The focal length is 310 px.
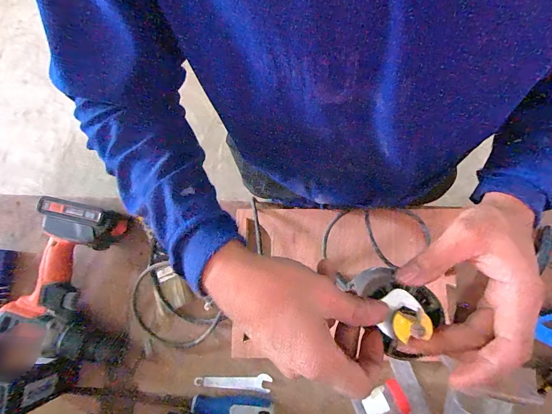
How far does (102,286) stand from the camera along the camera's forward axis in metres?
0.486

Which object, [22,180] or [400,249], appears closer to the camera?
[400,249]

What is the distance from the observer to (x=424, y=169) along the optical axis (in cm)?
34.2

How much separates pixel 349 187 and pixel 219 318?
0.276m

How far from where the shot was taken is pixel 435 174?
1.126ft

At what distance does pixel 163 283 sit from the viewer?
482 millimetres

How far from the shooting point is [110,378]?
0.452 meters

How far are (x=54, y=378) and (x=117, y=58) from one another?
17.28 inches

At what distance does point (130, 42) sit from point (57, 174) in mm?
1510

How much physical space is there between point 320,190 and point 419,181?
11.3 cm

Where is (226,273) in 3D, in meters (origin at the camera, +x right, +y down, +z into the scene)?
(-0.032, 0.045, 0.208)

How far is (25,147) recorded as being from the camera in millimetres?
1459

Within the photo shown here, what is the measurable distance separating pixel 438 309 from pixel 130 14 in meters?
0.308

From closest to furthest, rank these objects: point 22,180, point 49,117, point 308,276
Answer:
point 308,276 < point 22,180 < point 49,117

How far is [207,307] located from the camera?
0.466 m

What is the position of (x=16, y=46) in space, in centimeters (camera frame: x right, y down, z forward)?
(-147.5, -91.3, 177.5)

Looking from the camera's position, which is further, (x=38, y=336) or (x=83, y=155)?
(x=83, y=155)

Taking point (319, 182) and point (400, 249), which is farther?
point (400, 249)

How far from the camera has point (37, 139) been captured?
1.504 m

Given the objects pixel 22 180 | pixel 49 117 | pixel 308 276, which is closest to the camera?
pixel 308 276

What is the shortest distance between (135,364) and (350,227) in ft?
1.272

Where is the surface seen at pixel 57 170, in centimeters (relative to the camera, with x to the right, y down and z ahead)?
(-100.7, -16.9, 144.1)

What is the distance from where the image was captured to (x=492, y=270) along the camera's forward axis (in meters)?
0.226
